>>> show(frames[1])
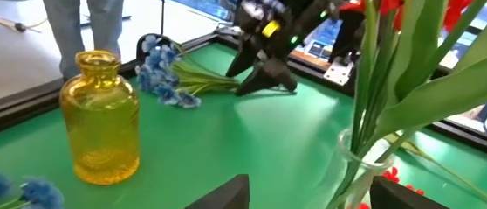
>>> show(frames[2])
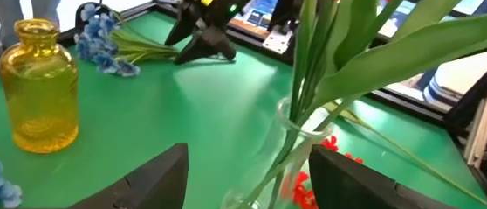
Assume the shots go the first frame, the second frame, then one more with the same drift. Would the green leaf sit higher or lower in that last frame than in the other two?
higher

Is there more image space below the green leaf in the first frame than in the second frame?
no

